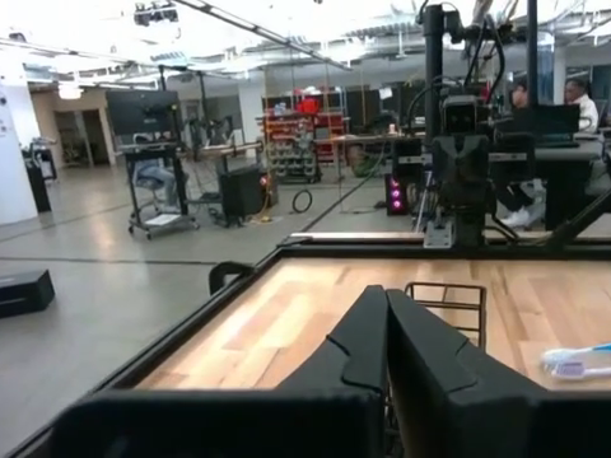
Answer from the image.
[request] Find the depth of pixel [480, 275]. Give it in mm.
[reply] Around 691 mm.
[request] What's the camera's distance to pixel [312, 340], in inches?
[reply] It's 21.5 in away.
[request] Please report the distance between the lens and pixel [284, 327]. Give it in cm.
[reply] The depth is 59.2 cm.
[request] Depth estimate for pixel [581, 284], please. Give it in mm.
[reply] I'd say 612 mm.
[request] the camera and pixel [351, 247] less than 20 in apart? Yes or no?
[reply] no
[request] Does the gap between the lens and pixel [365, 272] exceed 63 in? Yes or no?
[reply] no
